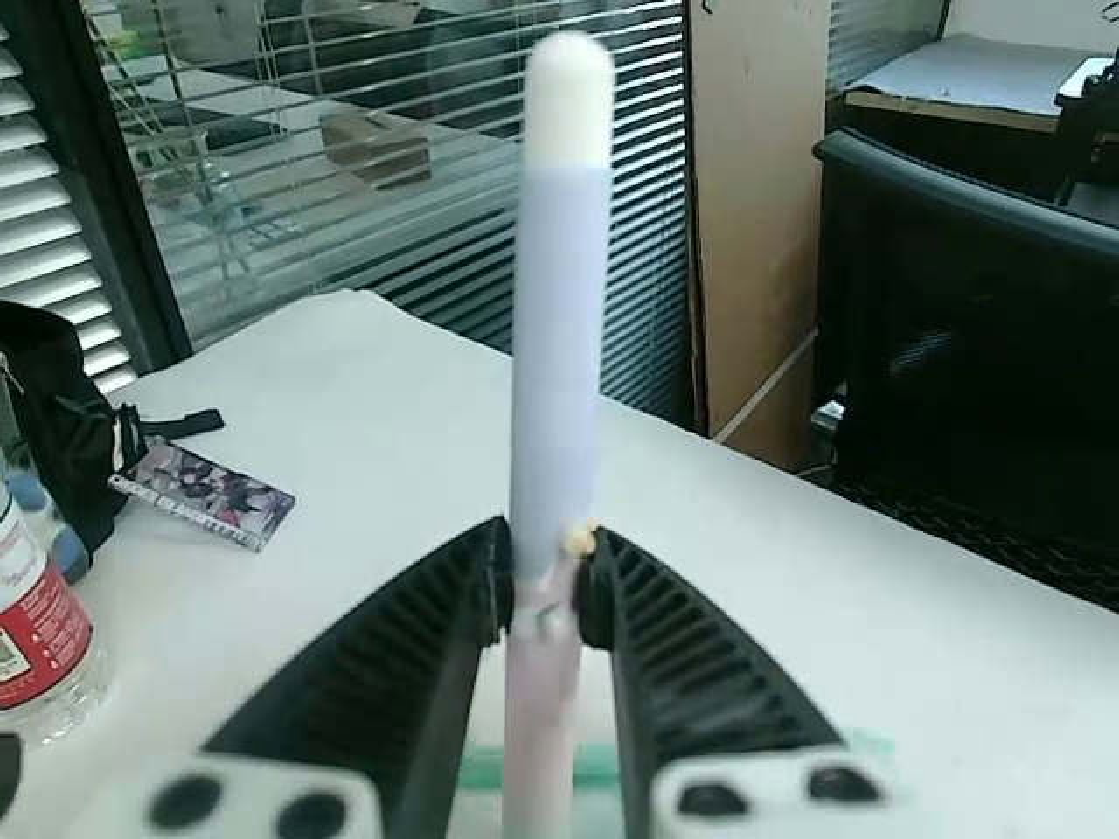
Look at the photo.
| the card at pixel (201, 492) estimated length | 9.4 centimeters |
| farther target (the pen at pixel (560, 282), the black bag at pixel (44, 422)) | the black bag |
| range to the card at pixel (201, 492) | 49.7 centimeters |
